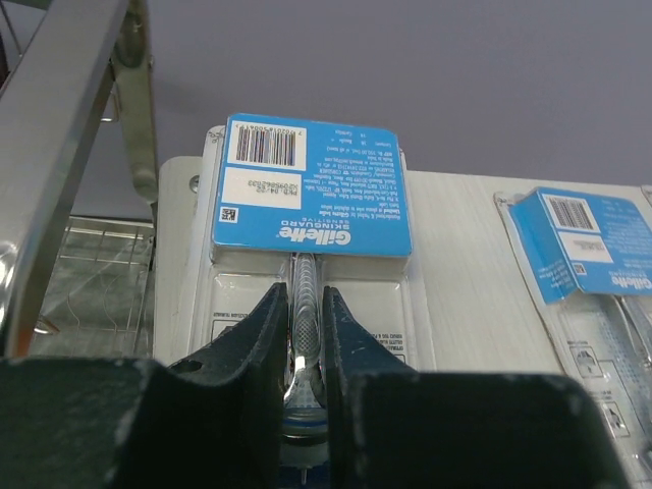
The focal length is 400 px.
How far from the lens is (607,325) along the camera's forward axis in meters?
0.22

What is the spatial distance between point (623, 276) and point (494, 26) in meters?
0.23

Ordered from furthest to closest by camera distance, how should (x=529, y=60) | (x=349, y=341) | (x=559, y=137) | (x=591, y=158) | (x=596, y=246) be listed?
(x=591, y=158) → (x=559, y=137) → (x=529, y=60) → (x=596, y=246) → (x=349, y=341)

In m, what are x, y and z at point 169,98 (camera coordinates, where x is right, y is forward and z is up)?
(-0.150, 0.384, 0.144)

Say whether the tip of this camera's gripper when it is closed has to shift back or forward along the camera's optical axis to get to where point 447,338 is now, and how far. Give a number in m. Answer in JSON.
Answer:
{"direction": "forward", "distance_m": 0.041}

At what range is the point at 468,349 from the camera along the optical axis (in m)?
0.19

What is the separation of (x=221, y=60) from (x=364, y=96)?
5.41 inches

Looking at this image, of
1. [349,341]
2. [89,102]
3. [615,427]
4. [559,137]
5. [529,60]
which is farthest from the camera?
[559,137]

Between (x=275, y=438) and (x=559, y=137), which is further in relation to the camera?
(x=559, y=137)

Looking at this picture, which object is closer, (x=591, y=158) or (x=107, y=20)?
(x=107, y=20)

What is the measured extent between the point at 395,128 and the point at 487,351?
0.972 ft

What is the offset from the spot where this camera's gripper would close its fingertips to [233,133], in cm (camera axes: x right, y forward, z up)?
(-3.1, 1.3, 6.4)

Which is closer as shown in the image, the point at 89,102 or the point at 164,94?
the point at 89,102

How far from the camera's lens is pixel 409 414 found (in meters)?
0.03

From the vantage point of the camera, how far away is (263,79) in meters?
0.37

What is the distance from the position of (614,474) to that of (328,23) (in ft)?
1.18

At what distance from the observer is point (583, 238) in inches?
8.87

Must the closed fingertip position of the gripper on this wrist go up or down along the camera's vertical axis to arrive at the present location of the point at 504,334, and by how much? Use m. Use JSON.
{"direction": "down", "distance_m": 0.027}

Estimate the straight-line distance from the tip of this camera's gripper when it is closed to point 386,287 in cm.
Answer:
5.8

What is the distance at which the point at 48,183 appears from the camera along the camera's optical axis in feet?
0.34

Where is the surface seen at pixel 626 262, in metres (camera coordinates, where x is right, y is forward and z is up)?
(0.172, 0.225, -0.009)

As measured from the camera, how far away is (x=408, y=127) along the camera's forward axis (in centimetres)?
42.8

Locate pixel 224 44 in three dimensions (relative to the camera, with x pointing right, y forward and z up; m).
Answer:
(-0.085, 0.337, 0.173)

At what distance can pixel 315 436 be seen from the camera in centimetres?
11.6

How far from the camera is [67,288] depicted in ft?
1.60

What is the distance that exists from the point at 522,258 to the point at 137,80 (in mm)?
246

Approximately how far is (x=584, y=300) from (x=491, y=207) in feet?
0.24
